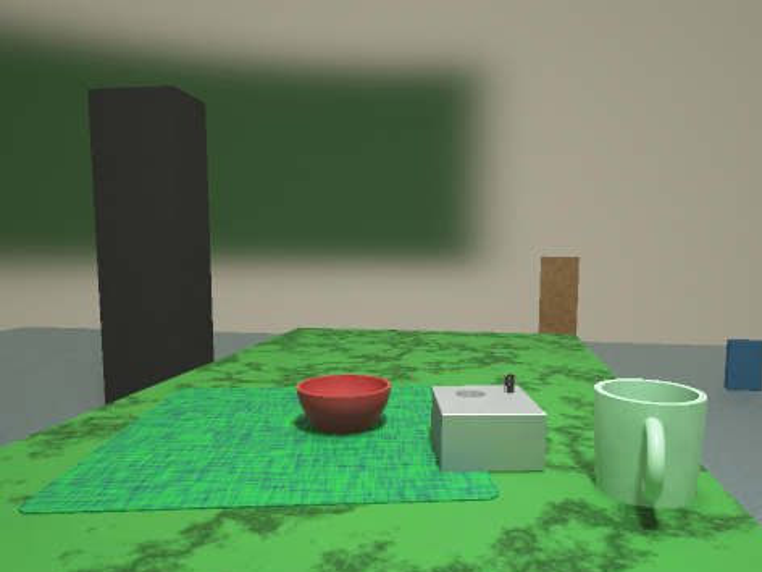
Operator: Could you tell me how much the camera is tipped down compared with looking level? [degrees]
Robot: 4
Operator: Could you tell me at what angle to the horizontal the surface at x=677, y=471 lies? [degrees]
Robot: 86
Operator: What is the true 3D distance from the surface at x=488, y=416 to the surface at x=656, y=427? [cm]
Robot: 12.0
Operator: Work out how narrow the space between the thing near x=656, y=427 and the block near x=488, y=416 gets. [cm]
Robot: 3.3
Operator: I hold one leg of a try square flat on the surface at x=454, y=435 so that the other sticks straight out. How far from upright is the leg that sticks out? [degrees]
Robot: 90
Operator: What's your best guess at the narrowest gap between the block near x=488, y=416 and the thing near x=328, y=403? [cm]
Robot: 4.0
